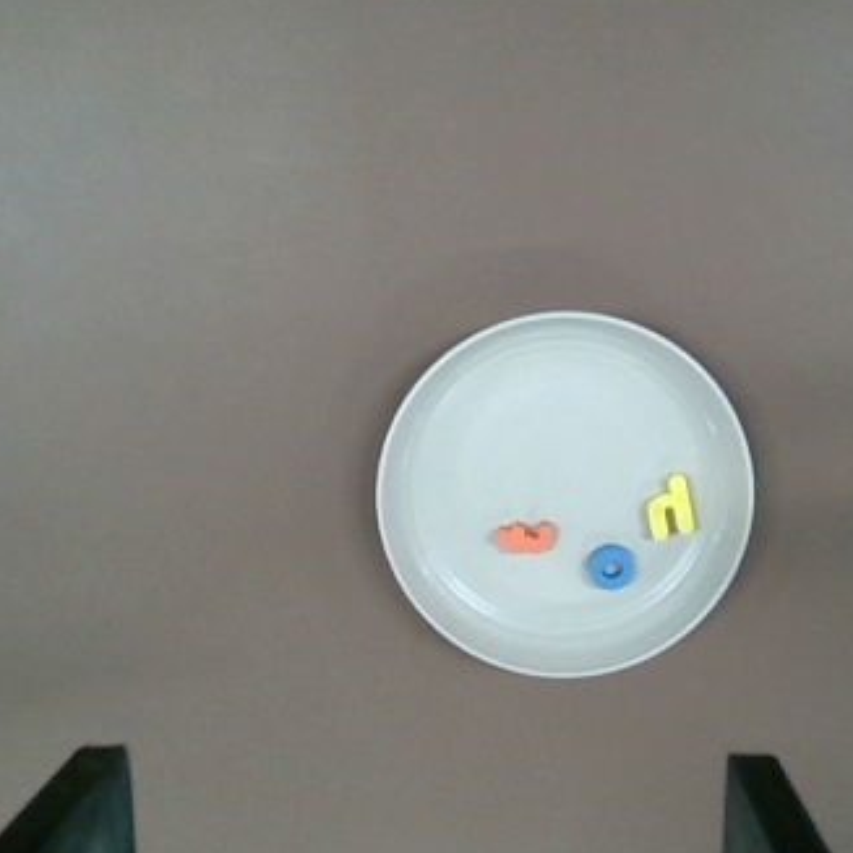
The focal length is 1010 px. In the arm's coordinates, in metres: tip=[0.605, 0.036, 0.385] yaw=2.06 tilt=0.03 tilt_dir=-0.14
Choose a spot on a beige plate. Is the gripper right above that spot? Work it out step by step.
Beige plate: pixel (502, 431)
Spot straight below the gripper: (491, 418)
Error right in the picture ≈ 0.005 m
Error up in the picture ≈ -0.007 m
Picture right, in the arm's axes = (cos(yaw), sin(yaw)) = (cos(2.06), sin(2.06)) = (-0.470, 0.883)
Picture up, in the arm's axes = (-sin(yaw), cos(yaw)) = (-0.883, -0.470)
Move = error right × picture right + error up × picture up = 0.005 × (-0.470, 0.883) + (-0.007) × (-0.883, -0.470) = (0.004, 0.008) m
Goal = tip + move = (0.605, 0.036) + (0.004, 0.008) = (0.609, 0.044) m
Distance to move = √(0.004² + 0.008²) = 0.009 m
Lined up (within 0.02 m)? 0.009 < 0.02, so yes
